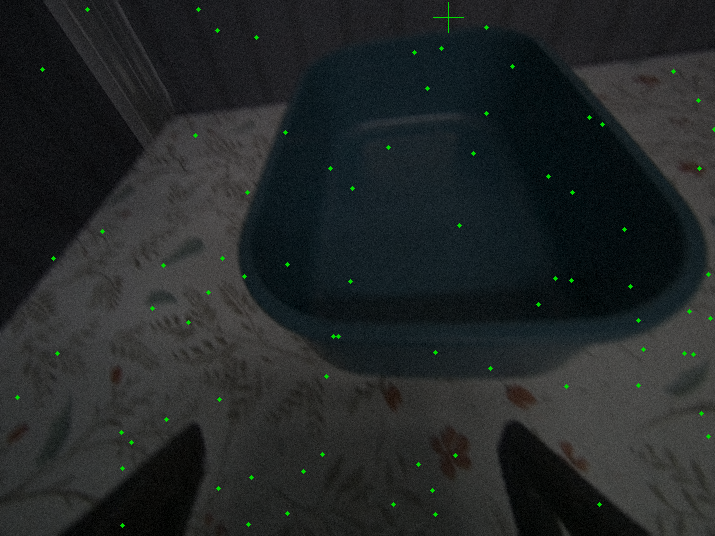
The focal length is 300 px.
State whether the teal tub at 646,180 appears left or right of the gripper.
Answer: Pretty sure it's right.
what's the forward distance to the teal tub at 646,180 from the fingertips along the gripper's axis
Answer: Approximately 5.3 centimetres.
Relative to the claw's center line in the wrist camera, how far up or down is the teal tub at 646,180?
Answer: Moving 6.4 centimetres up aligns it.
